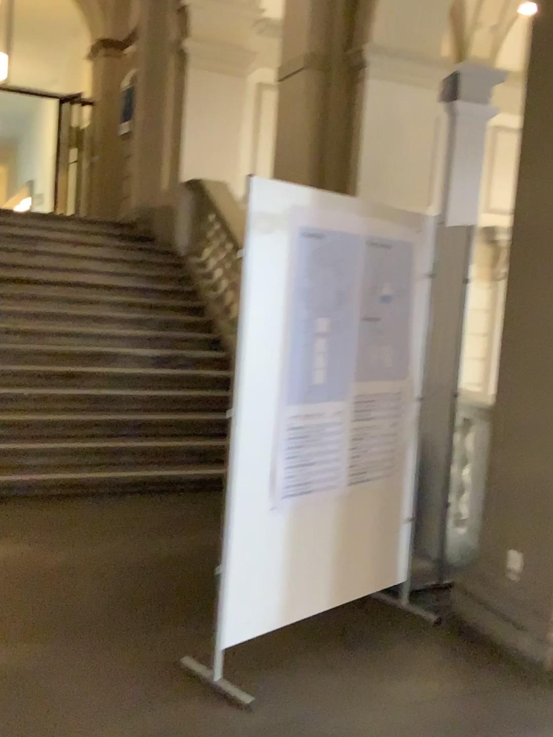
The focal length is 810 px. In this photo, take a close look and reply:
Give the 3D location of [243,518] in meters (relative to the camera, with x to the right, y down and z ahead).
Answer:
(-0.13, 0.58, 3.16)

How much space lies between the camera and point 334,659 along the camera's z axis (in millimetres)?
3400

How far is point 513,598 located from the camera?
3.59 meters

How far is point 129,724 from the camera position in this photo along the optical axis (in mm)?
2819

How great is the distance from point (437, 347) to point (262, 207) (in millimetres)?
1516

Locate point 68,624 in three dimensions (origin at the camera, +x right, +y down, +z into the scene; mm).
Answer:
(-902, 1115, 3575)

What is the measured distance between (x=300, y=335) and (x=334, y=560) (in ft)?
3.50

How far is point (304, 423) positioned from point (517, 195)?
4.87 ft

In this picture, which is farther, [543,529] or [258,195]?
[543,529]

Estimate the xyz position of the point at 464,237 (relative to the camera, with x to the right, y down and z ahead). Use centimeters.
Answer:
(98, -69, 418)

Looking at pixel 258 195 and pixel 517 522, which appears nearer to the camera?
pixel 258 195

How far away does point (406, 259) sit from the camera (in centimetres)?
371

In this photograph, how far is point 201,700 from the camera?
3.00m

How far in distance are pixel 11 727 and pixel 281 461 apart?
132cm

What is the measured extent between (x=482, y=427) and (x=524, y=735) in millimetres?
1800

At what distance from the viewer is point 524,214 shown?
364cm

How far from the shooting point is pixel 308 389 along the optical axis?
332cm

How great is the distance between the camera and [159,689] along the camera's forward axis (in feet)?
10.1

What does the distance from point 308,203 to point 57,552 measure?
2.44 m

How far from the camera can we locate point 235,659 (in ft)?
10.9
